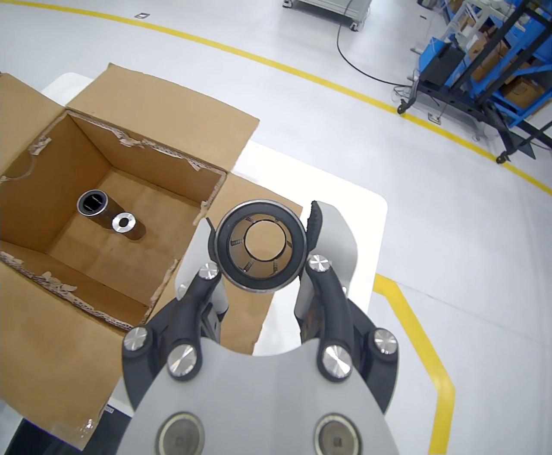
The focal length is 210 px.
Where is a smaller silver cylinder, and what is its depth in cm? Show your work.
Location: (125, 223)
Endpoints: (114, 217), (144, 234)
Apparent size = sqrt((144 - 114)^2 + (234 - 217)^2) = 34 px
Real size ≈ 5.9 cm
Distance = focal length * real size / apparent size = 210 * 5.9 / 34 = 36.4 cm
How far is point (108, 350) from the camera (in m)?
0.20
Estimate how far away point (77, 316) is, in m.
0.21
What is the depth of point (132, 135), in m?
0.31
